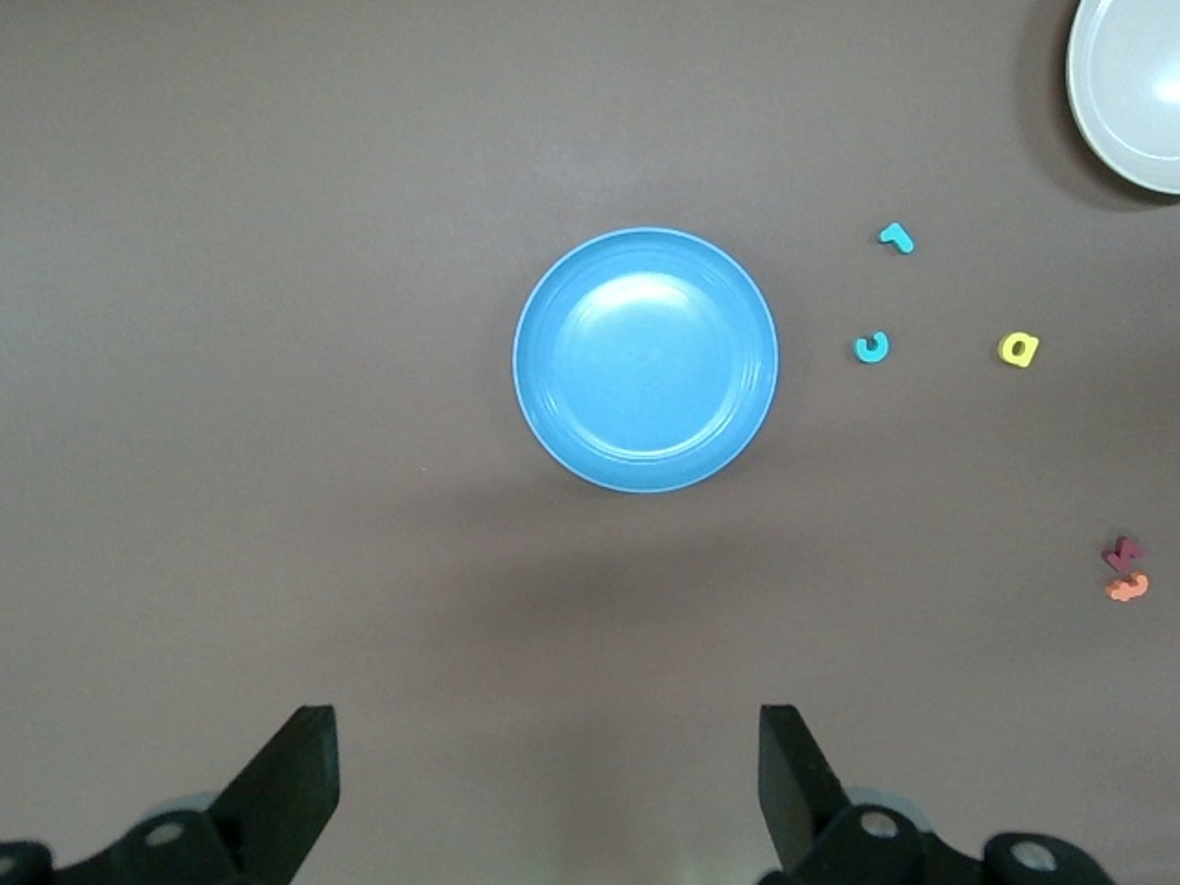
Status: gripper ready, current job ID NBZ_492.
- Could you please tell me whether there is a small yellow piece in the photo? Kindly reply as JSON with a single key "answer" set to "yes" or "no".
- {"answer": "yes"}
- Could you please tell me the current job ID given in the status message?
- The job ID is NBZ_492.
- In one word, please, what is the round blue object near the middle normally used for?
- Eating
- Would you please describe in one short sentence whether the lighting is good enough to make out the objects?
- Yes, the lighting is adequate, with soft shadows and some glare on shiny surfaces.
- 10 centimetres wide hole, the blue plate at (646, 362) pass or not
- nope
